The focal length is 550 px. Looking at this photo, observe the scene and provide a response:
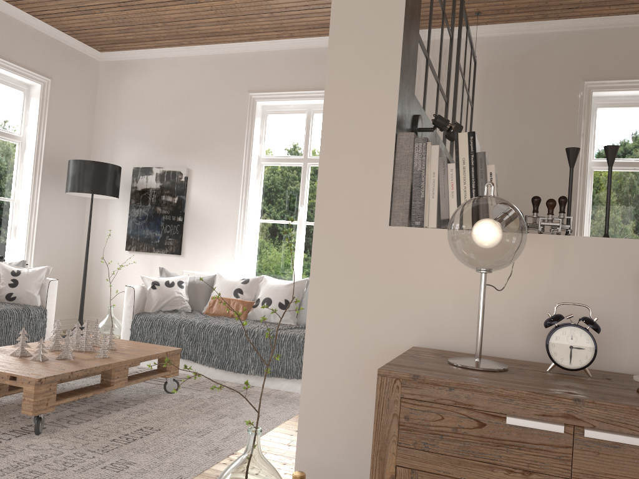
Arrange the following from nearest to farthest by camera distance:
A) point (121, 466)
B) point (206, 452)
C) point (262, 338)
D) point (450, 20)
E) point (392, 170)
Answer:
point (392, 170)
point (121, 466)
point (206, 452)
point (450, 20)
point (262, 338)

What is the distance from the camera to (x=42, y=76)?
554 cm

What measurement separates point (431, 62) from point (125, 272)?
14.5 feet

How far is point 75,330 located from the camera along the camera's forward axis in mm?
3511

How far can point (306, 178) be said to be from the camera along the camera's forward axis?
18.0 ft

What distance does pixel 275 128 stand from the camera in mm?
5688

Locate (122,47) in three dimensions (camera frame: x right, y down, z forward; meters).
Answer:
(-2.13, -2.07, 5.98)

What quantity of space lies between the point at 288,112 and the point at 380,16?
4072 mm

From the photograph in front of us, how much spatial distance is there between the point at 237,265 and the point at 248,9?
2.38 metres

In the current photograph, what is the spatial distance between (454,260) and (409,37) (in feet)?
2.30

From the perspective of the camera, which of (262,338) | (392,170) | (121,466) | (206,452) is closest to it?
(392,170)

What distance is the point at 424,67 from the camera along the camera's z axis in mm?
2481

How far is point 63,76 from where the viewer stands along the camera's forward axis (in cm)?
580

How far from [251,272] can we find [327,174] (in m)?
4.08

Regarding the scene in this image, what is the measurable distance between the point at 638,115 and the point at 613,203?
75cm

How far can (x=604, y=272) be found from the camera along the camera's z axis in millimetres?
1386

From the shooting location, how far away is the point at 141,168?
19.5 feet

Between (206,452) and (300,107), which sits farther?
(300,107)

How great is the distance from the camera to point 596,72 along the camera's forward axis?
4489 millimetres

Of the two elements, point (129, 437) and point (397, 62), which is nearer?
point (397, 62)

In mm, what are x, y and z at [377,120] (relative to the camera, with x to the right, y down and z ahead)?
(169, -349, 1616)

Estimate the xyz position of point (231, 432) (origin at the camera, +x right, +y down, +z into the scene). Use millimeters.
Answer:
(-476, 1042, 2985)

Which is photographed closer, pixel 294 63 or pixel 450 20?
pixel 450 20
